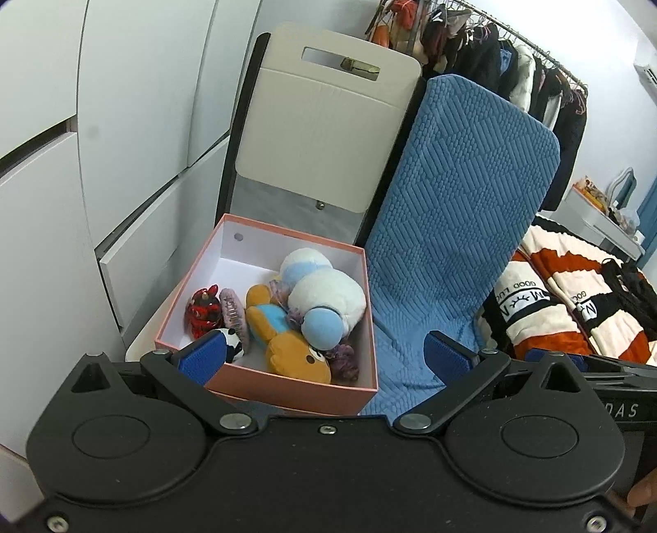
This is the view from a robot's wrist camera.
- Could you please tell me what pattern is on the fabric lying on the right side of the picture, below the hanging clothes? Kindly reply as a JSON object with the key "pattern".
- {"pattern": "stripes"}
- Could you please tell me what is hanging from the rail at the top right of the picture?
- Clothes on hangers
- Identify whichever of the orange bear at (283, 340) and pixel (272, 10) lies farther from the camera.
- Pixel (272, 10).
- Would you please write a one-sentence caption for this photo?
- A robot gripper faces an open box of soft toys in a room with a folding chair, white cabinets and a rack of clothes.
